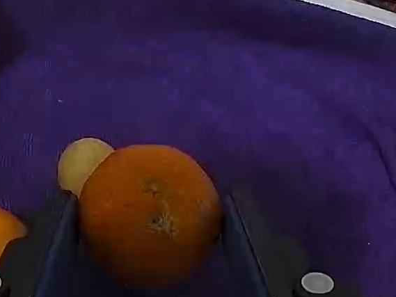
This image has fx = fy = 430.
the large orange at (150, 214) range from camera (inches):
4.1
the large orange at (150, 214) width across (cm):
3.8
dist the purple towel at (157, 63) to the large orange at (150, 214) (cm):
12.4
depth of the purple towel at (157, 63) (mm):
219
